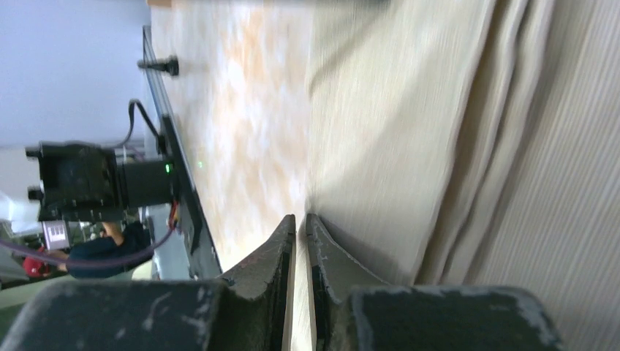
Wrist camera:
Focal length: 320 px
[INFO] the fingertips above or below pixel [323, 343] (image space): above
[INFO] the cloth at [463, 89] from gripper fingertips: 0.092 metres
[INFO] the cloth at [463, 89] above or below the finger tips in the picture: above
